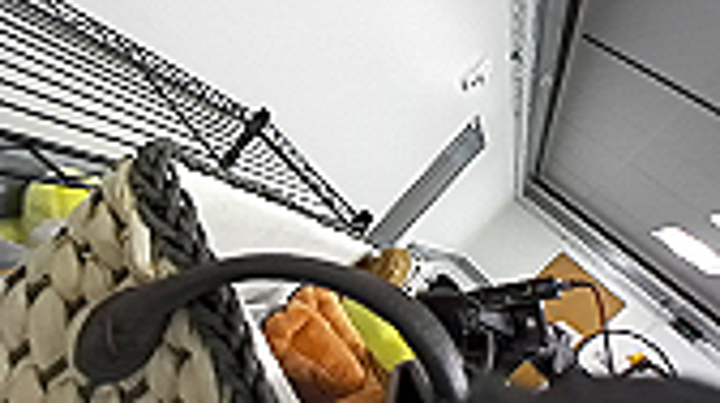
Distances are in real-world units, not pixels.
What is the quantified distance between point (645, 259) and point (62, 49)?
4.524 meters

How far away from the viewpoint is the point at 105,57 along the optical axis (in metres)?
0.546

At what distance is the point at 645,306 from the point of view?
353.9 centimetres

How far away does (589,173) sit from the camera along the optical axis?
124.33 inches

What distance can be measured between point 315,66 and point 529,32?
0.963 meters

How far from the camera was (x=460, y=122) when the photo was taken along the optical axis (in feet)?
5.516

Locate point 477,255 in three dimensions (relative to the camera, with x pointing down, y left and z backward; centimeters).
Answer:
(45.2, -129.1, -403.5)

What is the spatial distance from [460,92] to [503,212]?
2.897 meters

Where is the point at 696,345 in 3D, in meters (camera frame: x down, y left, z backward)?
(1.174, -3.012, -3.362)

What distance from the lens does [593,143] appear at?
2.705m

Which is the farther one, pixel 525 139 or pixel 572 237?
pixel 572 237

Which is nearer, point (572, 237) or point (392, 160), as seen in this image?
point (392, 160)

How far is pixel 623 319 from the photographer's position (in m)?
3.571

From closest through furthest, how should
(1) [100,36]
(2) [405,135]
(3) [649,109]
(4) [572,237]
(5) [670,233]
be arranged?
(1) [100,36], (2) [405,135], (3) [649,109], (5) [670,233], (4) [572,237]

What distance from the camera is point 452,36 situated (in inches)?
45.71

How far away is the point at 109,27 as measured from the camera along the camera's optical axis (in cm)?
54.4

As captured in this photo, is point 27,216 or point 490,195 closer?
point 27,216

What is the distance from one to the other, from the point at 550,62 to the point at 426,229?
124.3cm

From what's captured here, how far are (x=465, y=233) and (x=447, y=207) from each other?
1.213m

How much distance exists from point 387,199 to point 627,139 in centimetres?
166.2

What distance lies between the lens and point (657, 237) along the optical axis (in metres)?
3.121

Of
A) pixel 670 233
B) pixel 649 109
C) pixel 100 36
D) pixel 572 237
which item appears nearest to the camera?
pixel 100 36

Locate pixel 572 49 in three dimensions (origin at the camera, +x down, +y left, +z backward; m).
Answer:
(-0.851, -1.134, -1.995)
